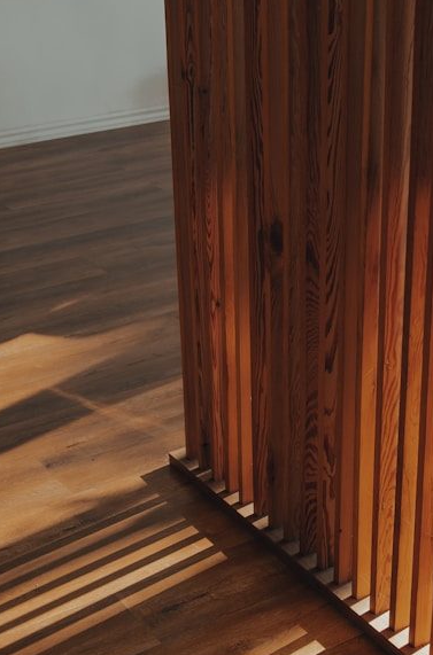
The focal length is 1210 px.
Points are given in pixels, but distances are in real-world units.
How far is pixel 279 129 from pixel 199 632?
96cm

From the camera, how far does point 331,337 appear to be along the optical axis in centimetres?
221

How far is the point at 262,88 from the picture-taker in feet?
7.29

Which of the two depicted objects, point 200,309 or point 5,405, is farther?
point 5,405

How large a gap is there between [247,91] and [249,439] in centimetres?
78

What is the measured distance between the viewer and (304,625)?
231cm

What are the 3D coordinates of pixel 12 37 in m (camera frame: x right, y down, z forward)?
(-0.99, -1.41, 5.95)

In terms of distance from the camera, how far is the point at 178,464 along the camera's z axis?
9.44 feet

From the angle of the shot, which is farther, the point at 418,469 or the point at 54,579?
the point at 54,579

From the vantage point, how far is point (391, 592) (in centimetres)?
223

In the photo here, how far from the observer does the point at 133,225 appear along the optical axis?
4731 mm

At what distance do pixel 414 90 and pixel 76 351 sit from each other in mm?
1989

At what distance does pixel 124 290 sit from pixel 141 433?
1050 mm

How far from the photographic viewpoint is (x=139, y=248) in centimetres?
447

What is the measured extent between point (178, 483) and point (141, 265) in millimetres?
1586

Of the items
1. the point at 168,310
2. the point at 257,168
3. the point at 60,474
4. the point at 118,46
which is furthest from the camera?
the point at 118,46

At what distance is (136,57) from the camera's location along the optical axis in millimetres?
6365

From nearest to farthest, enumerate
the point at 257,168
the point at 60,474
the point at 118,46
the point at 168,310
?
the point at 257,168, the point at 60,474, the point at 168,310, the point at 118,46

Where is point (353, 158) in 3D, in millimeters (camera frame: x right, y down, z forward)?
(228, -281, 2022)

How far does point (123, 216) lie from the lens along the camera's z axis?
4851mm

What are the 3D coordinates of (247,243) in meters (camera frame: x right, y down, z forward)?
(0.06, -0.17, 2.40)

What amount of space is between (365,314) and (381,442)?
0.23 metres

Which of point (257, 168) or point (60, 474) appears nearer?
point (257, 168)
